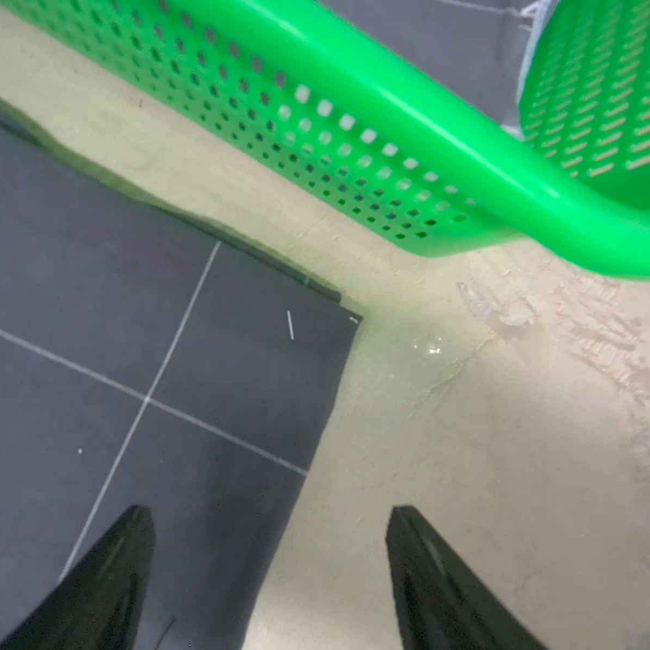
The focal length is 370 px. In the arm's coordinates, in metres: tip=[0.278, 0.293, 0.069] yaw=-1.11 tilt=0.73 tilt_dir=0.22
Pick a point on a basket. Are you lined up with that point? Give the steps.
Basket: pixel (648, 179)
Going straight down, the gripper lands at: (245, 491)
Offset right in the picture ≈ 0.118 m
Offset up in the picture ≈ 0.096 m
Picture right, in the arm's axes = (cos(yaw), sin(yaw)) = (cos(-1.11), sin(-1.11)) = (0.445, -0.896)
Picture up, in the arm's axes = (-sin(yaw), cos(yaw)) = (0.896, 0.445)
Move = offset right × picture right + offset up × picture up = 0.118 × (0.445, -0.896) + 0.096 × (0.896, 0.445) = (0.139, -0.063) m
New position = tip + move = (0.278, 0.293) + (0.139, -0.063) = (0.417, 0.230) m
Distance to move = √(0.139² + (-0.063)²) = 0.153 m
Lined up (within 0.02 m)? 0.153 ≥ 0.02, so no
